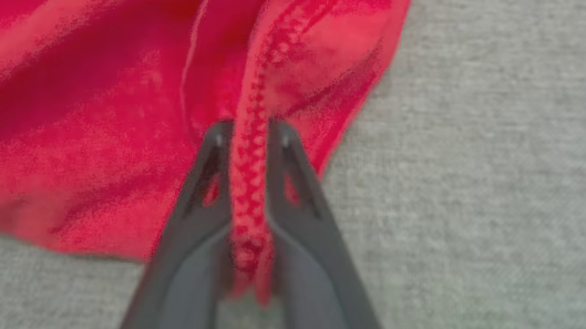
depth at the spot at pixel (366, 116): 0.116 meters
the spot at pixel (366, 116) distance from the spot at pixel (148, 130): 0.045 meters
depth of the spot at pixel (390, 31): 0.120 meters
